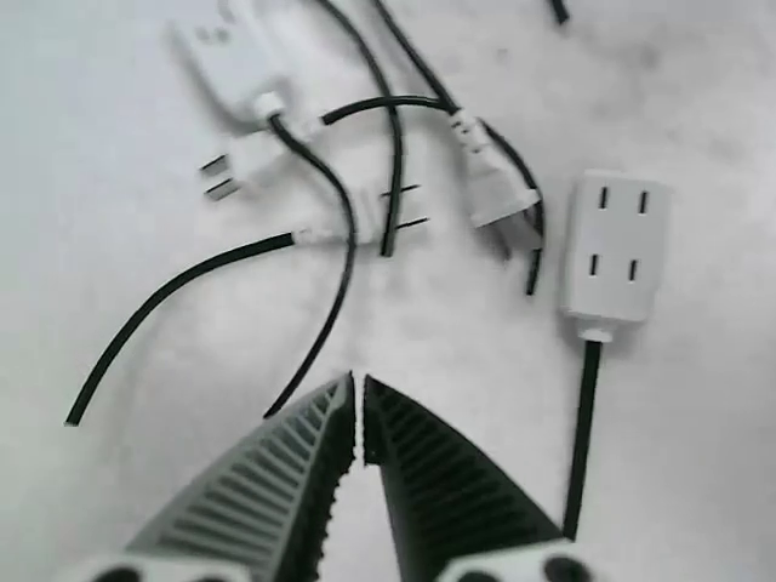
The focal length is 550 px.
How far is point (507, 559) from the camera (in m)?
0.08
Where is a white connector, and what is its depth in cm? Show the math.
Position in the image: (618, 223)
Edge pixels: (606, 341), (623, 175)
Apparent size = sqrt((623 - 606)^2 + (341 - 175)^2) = 167 px
Physical size ≈ 5.5 cm
Distance from the camera = focal length * physical size / apparent size = 550 * 5.5 / 167 = 18.1 cm
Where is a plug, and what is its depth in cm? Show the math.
Position in the image: (230, 49)
Edge pixels: (202, 77), (269, 38)
Apparent size = sqrt((269 - 202)^2 + (77 - 38)^2) = 78 px
Physical size ≈ 2.7 cm
Distance from the camera = focal length * physical size / apparent size = 550 * 2.7 / 78 = 19.0 cm
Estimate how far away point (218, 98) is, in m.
0.19
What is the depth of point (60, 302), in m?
0.22
